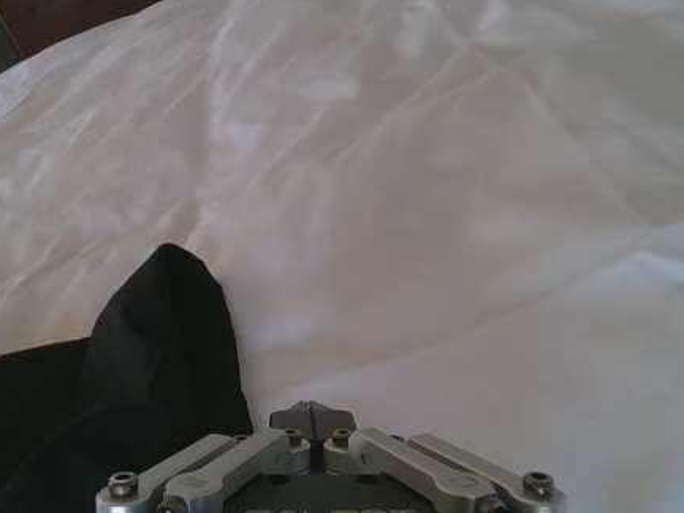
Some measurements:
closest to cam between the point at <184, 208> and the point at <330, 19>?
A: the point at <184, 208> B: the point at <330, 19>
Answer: A: the point at <184, 208>
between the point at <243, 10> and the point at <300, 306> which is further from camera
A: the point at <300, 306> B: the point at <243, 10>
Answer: B: the point at <243, 10>
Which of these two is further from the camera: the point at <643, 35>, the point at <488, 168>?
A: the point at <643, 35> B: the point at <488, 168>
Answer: A: the point at <643, 35>
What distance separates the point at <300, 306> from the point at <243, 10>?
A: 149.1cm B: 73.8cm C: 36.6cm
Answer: B: 73.8cm
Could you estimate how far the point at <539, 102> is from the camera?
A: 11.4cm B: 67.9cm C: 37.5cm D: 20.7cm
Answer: C: 37.5cm
